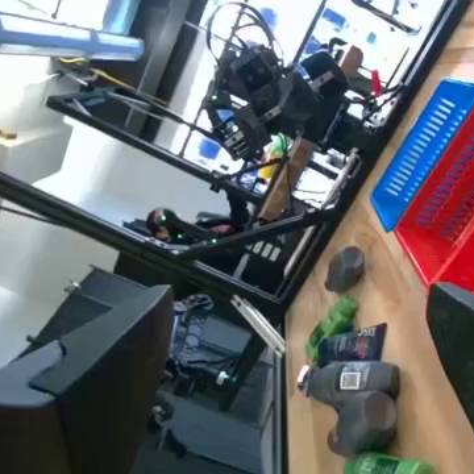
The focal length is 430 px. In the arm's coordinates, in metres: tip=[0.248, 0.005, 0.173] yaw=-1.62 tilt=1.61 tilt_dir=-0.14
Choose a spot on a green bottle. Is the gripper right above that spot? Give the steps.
Green bottle: pixel (337, 324)
Where the gripper would land: right of the image
Offset right in the image ~ -0.151 m
Offset up in the image ~ 0.394 m
Image right, in the arm's axes = (cos(yaw), sin(yaw)) = (cos(-1.62), sin(-1.62)) = (-0.049, -0.999)
Image up, in the arm's axes = (-sin(yaw), cos(yaw)) = (0.999, -0.049)
Move = offset right * image right + offset up * image up = -0.151 * (-0.049, -0.999) + 0.394 * (0.999, -0.049) = (0.401, 0.132) m
Target = tip + move = (0.248, 0.005) + (0.401, 0.132) = (0.649, 0.137) m
Distance to move = sqrt(0.401**2 + 0.132**2) = 0.422 m
Lined up (within 0.02 m)? 0.422 >= 0.02, so no
